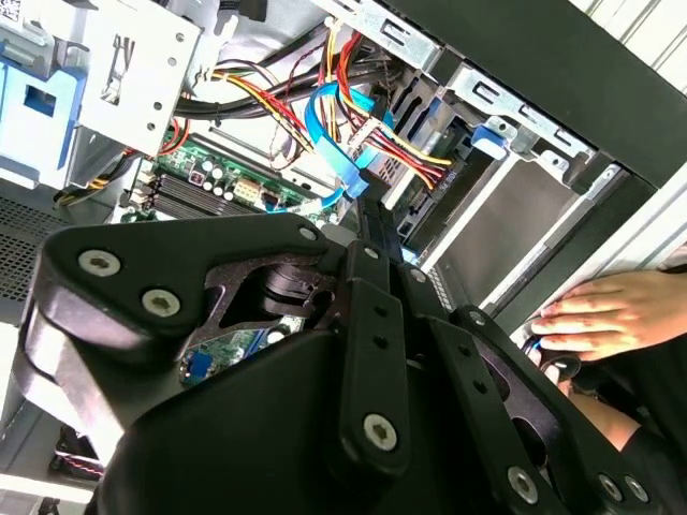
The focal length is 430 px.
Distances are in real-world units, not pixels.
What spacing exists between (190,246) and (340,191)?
0.769 feet

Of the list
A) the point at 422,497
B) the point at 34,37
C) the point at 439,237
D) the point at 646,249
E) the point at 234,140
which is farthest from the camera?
the point at 646,249

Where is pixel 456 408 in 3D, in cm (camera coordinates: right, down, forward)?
(2.2, 2.9, 8.1)

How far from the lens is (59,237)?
71mm

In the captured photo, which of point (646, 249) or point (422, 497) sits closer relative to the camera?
point (422, 497)

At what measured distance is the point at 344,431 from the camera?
62 mm

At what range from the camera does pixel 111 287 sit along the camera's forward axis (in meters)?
0.07

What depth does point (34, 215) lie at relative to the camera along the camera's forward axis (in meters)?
0.33

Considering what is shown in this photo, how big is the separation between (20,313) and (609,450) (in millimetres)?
304

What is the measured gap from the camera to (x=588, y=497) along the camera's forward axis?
7.9cm

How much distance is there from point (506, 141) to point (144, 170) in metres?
0.28

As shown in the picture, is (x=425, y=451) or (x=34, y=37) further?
(x=34, y=37)

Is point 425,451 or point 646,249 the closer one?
point 425,451

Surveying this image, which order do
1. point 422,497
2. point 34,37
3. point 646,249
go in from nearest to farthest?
point 422,497 → point 34,37 → point 646,249

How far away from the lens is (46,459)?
0.33 meters

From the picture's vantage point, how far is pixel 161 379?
0.07 meters

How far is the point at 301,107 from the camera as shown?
314mm

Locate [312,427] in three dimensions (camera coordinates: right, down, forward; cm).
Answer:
(-0.5, 2.8, 6.9)

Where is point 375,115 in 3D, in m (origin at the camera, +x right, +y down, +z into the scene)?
(0.015, -0.063, 0.190)

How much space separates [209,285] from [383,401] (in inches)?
1.73

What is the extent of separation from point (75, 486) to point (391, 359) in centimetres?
36.3

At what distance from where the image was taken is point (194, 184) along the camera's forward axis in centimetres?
35.5

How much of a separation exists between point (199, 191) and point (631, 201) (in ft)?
0.99
